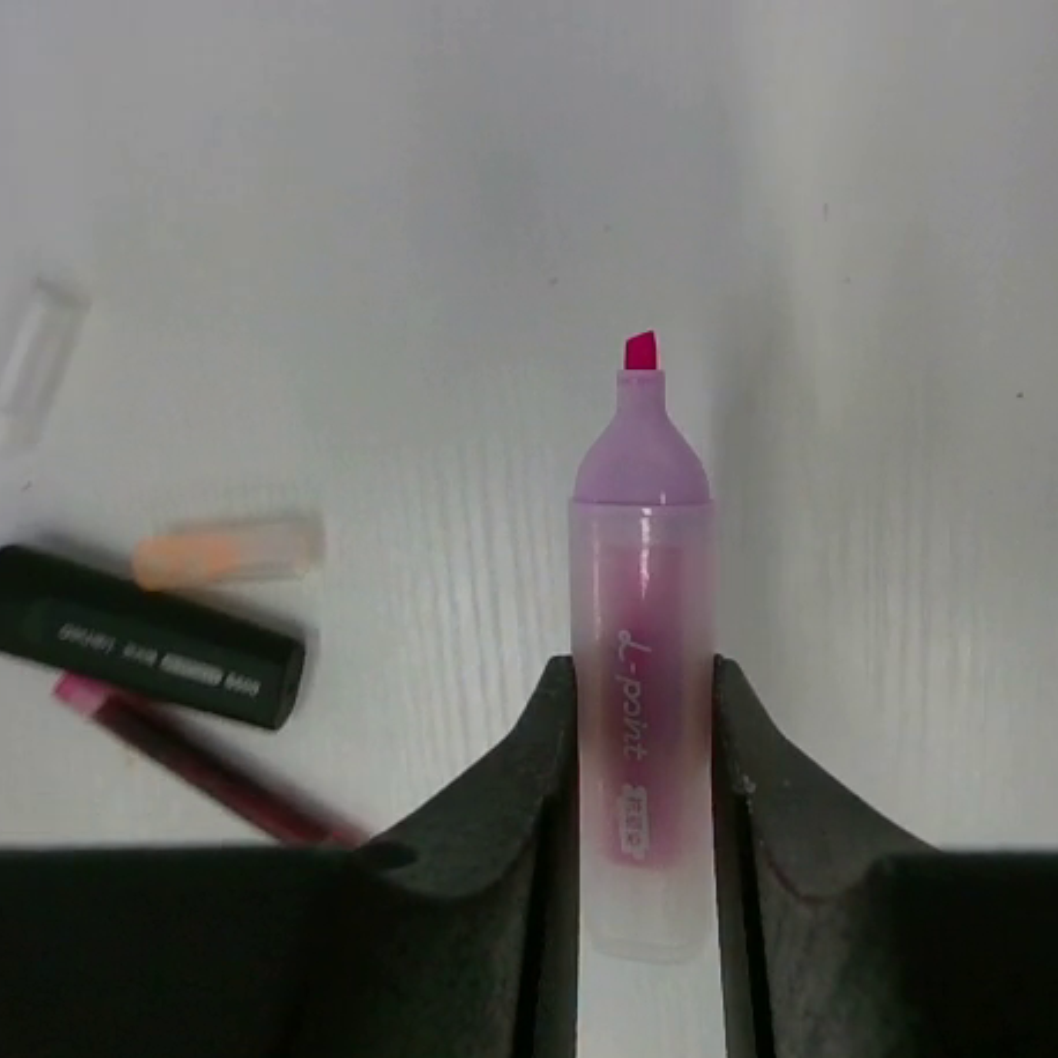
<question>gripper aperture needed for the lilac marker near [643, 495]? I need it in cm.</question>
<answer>2.2</answer>
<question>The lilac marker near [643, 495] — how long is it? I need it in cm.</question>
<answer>10.1</answer>
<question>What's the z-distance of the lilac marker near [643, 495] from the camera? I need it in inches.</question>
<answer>5.4</answer>
